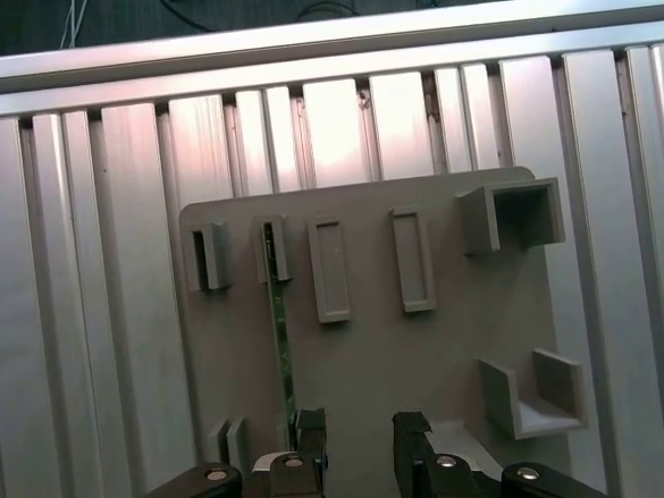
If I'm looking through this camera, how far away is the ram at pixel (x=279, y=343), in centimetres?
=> 24.1 cm
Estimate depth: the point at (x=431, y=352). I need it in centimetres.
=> 25.5 cm
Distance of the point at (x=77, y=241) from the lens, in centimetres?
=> 26.2 cm
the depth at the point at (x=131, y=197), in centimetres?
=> 26.3 cm
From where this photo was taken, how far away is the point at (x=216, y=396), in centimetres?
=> 25.2 cm
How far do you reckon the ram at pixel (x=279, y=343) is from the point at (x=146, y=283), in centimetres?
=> 8.7 cm
